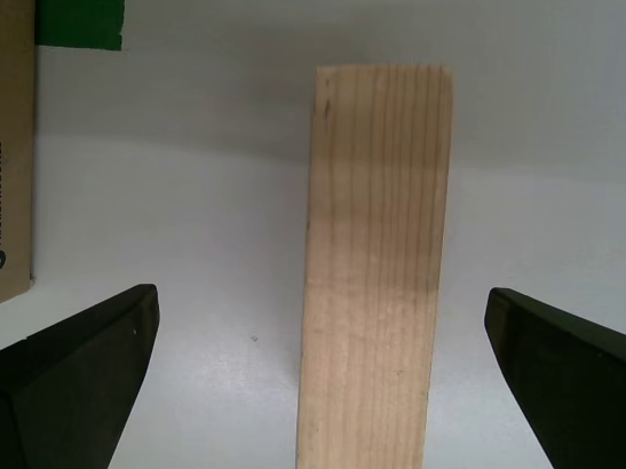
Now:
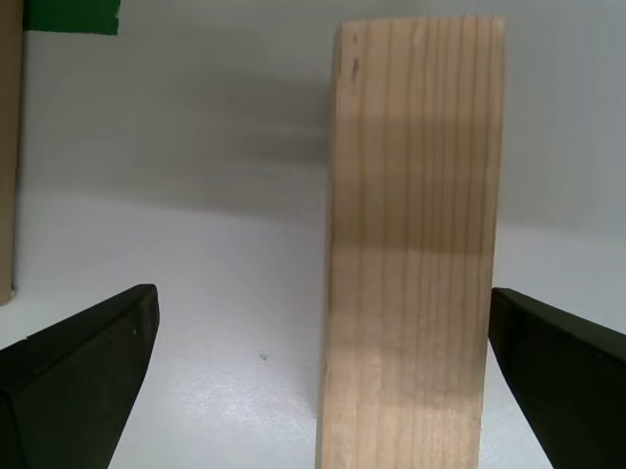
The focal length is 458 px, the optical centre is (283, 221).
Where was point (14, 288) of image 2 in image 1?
[32, 278]
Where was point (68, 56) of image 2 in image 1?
[76, 69]
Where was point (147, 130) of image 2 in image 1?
[148, 137]
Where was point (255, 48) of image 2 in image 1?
[246, 64]
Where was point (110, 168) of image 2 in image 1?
[115, 171]
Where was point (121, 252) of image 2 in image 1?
[127, 245]
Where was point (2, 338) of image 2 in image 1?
[21, 320]
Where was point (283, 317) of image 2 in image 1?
[270, 304]
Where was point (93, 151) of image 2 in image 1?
[100, 155]
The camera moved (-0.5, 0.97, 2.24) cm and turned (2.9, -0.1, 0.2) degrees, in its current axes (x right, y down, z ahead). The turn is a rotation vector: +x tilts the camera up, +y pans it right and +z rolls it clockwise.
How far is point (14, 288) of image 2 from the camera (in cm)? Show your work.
Match in image 1: (32, 278)
Lens distortion: small
Corrected for the turn = (32, 278) rotated by (-2.9, 0.1, -0.2) degrees = (31, 303)
Shift in x = 31 - 14 = 17 px
Pixels from centre = 31 - 283 = -252 px
Depth = (focal length × move right - pixels from centre × move ahead) / shift = (458 × (-0.5) - (-252) × 2.24) / 17 = (-229 - (-564.48)) / 17 = 335.48 / 17 = 19.7 cm
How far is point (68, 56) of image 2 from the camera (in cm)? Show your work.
Match in image 1: (76, 69)
Lens distortion: small
Corrected for the turn = (76, 69) rotated by (-2.9, 0.1, -0.2) degrees = (80, 95)
Shift in y = 95 - 56 = 39 px
Pixels from centre = 95 - 221 = -126 px
Depth = (focal length × move down - pixels from centre × move ahead) / shift = (458 × 0.97 - (-126) × 2.24) / 39 = (444.26 - (-282.24)) / 39 = 726.5 / 39 = 18.6 cm
